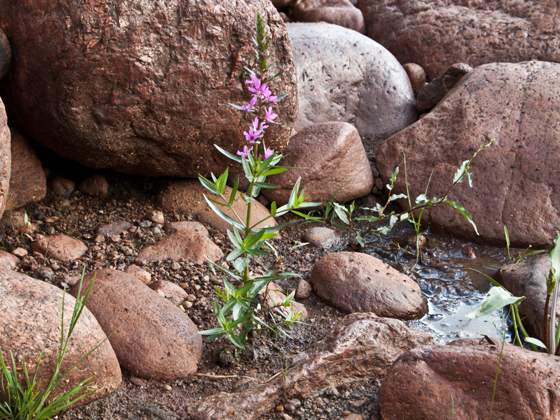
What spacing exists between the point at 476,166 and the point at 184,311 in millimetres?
2071

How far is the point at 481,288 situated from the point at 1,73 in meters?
2.70

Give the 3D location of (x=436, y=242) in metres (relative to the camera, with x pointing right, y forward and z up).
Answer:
(0.95, 3.60, -0.20)

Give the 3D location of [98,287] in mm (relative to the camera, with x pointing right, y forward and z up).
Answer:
(-776, 2459, -329)

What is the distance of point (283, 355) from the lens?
97.8 inches

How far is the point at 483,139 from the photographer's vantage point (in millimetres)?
3705

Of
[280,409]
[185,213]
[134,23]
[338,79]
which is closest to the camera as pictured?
[280,409]

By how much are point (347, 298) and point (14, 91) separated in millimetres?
1980

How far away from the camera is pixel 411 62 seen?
499 cm

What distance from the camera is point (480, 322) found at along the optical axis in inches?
117

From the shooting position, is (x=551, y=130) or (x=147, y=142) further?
(x=551, y=130)

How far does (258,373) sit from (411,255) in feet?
4.76

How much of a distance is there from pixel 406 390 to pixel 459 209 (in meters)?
1.54

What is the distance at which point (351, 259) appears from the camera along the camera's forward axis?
2995 millimetres

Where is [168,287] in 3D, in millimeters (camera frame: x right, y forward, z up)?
(-525, 2729, -366)

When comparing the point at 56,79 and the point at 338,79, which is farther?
the point at 338,79

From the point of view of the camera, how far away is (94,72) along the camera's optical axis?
274 cm

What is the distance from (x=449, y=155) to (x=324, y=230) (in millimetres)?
949

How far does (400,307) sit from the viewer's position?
288 centimetres

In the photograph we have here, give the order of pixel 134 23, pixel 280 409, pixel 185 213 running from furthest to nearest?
pixel 185 213, pixel 134 23, pixel 280 409

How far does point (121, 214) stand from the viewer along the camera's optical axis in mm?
3281

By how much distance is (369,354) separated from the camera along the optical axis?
238 centimetres

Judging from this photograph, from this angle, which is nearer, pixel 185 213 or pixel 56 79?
pixel 56 79
